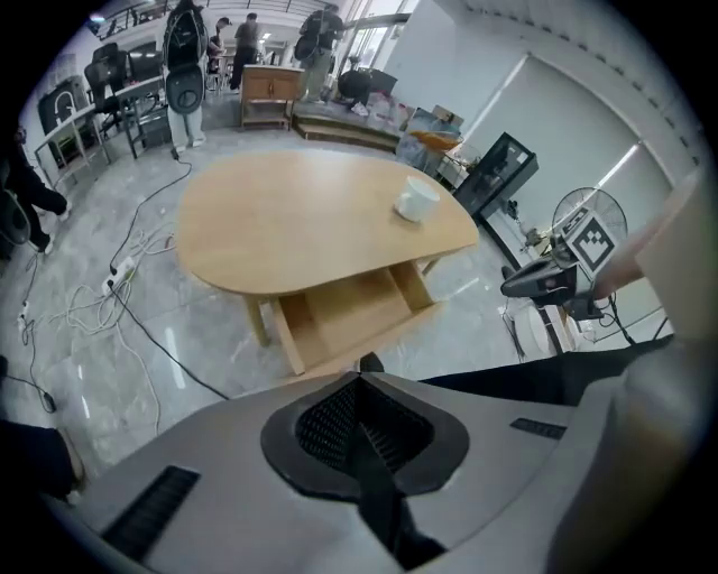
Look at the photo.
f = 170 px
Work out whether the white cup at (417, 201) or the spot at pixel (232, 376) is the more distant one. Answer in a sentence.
Of the white cup at (417, 201) and the spot at pixel (232, 376), the one sitting further away is the spot at pixel (232, 376).
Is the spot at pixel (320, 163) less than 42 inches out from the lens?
Yes.
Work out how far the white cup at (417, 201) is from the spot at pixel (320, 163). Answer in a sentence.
From the white cup at (417, 201) to the spot at pixel (320, 163) it is 13.1 inches.
